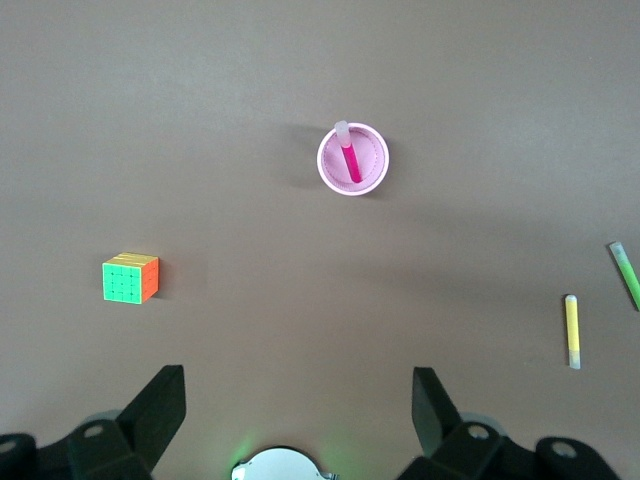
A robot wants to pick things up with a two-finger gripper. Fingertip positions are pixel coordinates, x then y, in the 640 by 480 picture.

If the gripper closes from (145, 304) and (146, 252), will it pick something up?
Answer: Yes

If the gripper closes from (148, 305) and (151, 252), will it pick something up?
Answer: Yes

